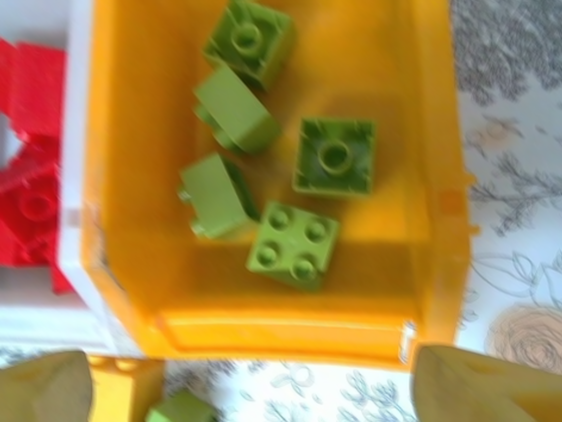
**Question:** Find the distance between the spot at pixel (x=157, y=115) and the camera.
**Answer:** around 188 millimetres

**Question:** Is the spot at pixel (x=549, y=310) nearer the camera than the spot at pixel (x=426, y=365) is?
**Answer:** no

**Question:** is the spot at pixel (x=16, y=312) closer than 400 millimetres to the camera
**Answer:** yes

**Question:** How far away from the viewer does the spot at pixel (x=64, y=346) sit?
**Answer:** around 204 millimetres

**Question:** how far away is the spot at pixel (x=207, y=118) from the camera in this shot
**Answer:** around 203 millimetres

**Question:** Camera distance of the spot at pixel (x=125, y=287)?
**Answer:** around 161 millimetres

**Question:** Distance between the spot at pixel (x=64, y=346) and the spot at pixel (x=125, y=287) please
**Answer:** around 69 millimetres

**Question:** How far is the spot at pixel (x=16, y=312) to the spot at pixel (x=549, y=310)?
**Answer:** around 223 millimetres

